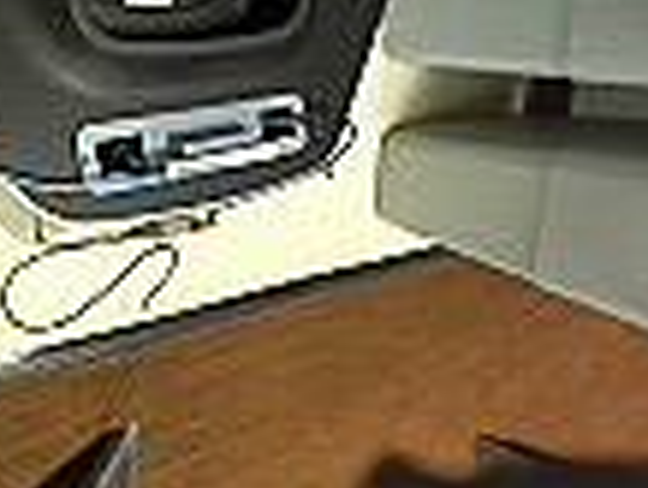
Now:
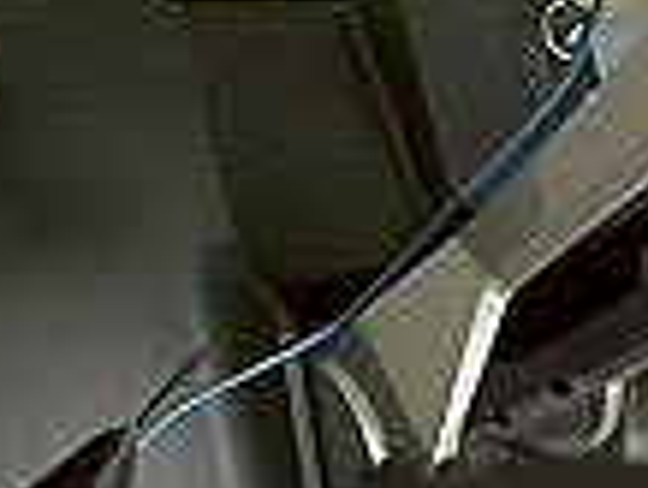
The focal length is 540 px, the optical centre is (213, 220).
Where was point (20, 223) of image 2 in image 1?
out of view
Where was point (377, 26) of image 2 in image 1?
out of view
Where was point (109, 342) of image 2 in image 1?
out of view
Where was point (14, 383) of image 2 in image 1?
out of view
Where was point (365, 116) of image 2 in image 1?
out of view
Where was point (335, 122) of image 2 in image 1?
out of view
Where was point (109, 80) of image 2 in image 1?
out of view
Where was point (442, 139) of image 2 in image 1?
out of view
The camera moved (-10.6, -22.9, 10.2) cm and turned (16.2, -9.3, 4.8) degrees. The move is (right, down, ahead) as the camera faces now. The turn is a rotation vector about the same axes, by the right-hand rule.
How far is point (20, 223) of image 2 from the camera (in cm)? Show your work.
Match in image 1: out of view, so can't triangulate
Depth by eye ≈ 31.3 cm
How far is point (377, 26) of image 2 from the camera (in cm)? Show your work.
Match in image 1: out of view, so can't triangulate
Depth by eye ≈ 46.2 cm
